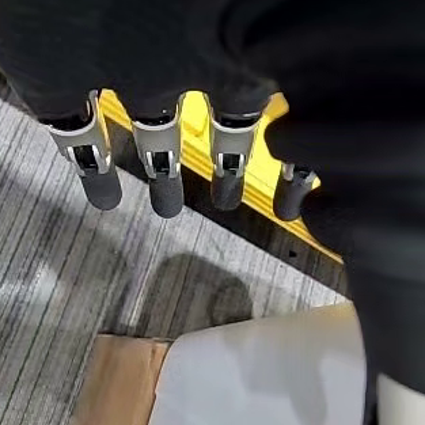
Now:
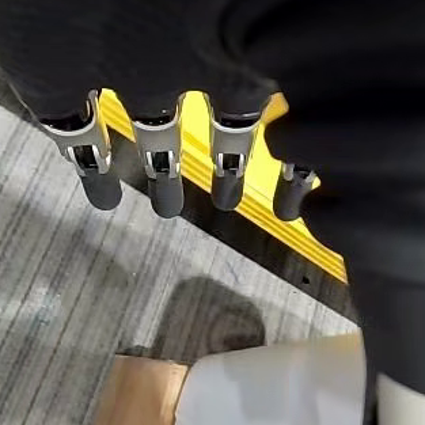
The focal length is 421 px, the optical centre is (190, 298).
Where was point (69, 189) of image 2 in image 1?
[45, 166]
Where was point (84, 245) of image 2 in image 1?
[63, 223]
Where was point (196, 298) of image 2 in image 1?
[181, 275]
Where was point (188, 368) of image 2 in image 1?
[168, 346]
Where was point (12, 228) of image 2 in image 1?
out of view
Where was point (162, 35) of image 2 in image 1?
on the gripper
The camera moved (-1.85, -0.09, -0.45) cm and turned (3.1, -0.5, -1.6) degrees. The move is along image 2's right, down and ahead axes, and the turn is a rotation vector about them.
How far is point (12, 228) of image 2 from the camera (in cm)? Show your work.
In image 1: out of view, so can't triangulate
Estimated depth: about 52.5 cm
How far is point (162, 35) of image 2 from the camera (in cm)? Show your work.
In image 1: it moves with the camera, so can't triangulate
Estimated depth: about 7.1 cm
